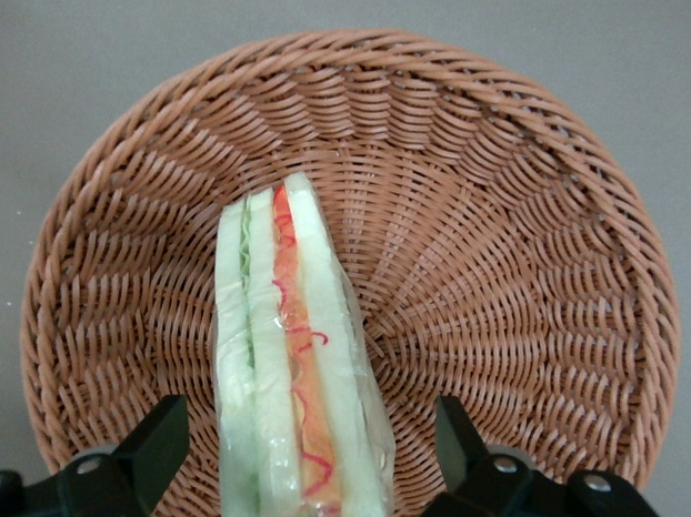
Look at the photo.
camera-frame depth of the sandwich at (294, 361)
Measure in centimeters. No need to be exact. Approximately 15 centimeters.
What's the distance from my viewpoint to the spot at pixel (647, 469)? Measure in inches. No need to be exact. Approximately 7 inches.
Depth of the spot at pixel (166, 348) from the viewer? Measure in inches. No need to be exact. Approximately 9 inches.
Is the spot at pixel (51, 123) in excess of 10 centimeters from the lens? Yep.
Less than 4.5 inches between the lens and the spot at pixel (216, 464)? Nope.
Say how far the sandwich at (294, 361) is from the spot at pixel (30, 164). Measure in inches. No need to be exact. Approximately 8 inches.
